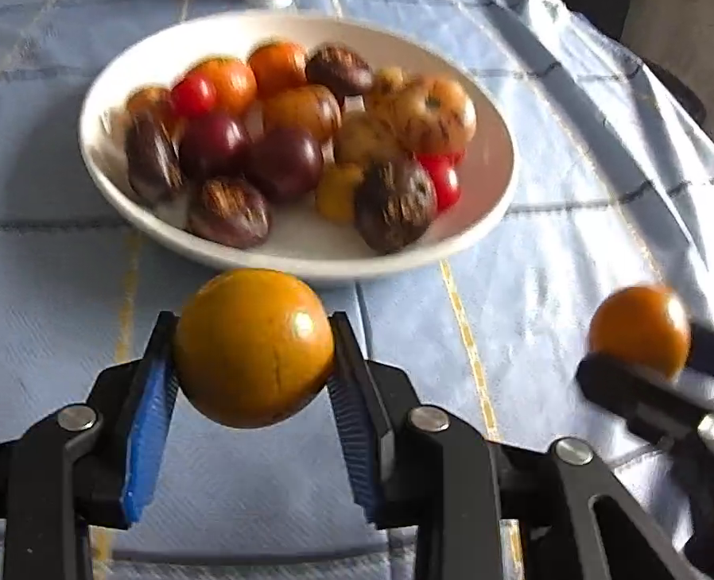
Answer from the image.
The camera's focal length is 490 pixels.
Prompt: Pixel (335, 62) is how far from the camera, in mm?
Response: 261 mm

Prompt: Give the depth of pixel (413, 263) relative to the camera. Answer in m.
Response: 0.206 m

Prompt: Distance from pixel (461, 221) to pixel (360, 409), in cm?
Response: 17.3 cm

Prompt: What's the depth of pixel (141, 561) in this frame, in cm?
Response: 14.9 cm

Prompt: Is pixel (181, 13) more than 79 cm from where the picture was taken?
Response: no

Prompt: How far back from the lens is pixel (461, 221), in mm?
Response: 247 mm

